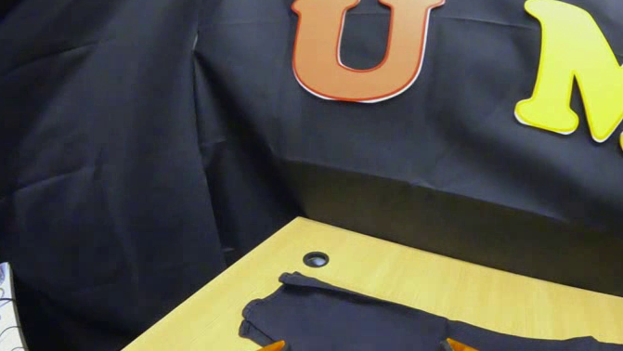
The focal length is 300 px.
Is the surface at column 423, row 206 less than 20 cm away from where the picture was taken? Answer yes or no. no
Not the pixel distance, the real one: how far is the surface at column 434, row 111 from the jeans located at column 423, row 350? 45.4 cm
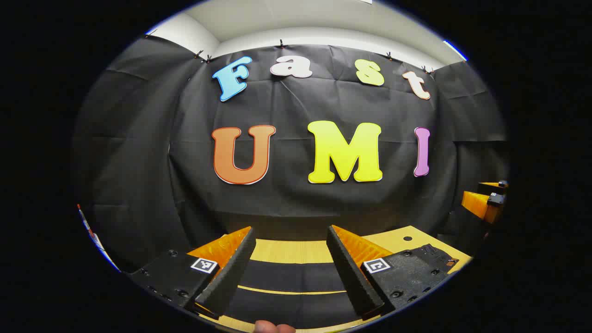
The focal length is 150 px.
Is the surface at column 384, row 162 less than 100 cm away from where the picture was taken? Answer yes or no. yes
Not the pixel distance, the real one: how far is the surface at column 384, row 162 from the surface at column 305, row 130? 40.9 cm
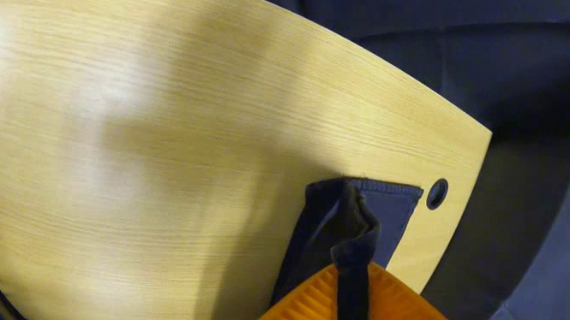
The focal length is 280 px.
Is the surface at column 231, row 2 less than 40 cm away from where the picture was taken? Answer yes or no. yes
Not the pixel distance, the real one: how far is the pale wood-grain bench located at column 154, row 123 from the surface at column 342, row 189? 18.9 cm
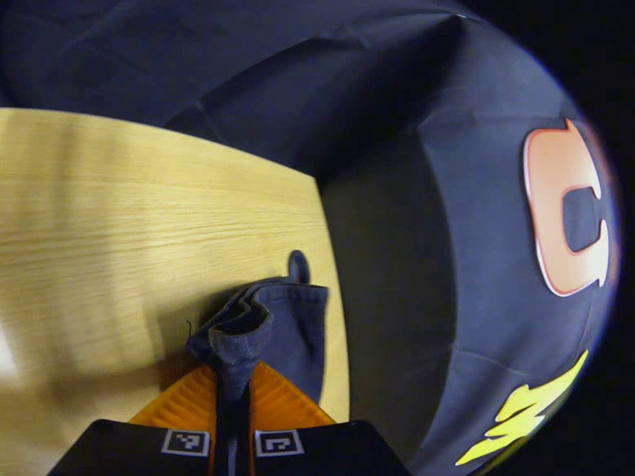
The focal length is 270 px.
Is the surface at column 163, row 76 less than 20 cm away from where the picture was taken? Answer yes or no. no
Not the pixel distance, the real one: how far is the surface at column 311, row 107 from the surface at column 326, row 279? 32.2 cm
